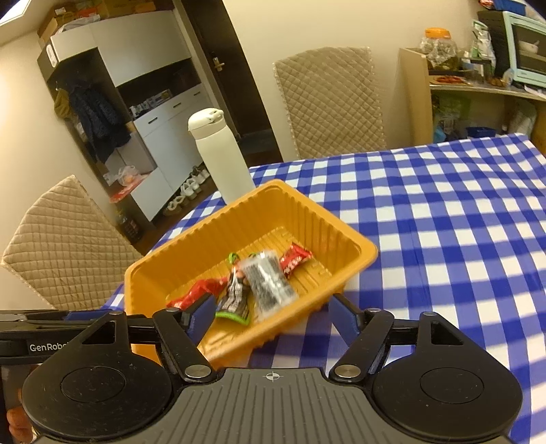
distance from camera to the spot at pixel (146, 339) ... 8.2 cm
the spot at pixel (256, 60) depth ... 105.3 cm
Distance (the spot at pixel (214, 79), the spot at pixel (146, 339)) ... 326.3 cm
